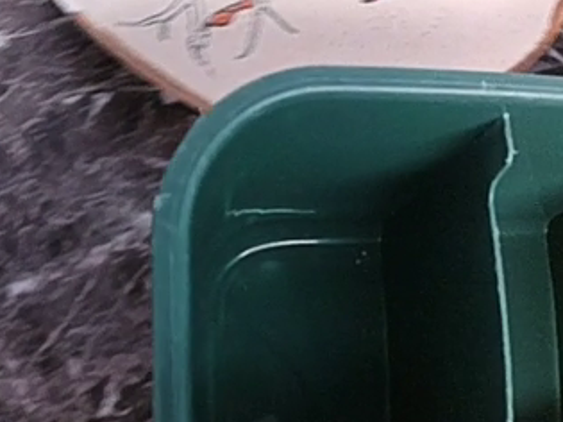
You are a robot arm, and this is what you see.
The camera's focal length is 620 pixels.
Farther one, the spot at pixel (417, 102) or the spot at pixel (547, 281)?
The spot at pixel (547, 281)

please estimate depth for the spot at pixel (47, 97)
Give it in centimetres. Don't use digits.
Eighteen centimetres

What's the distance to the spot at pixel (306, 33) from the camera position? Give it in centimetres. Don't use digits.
Eighteen centimetres

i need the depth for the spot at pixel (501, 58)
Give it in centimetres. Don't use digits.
Eighteen centimetres

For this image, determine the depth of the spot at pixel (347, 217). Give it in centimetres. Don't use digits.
Seventeen centimetres

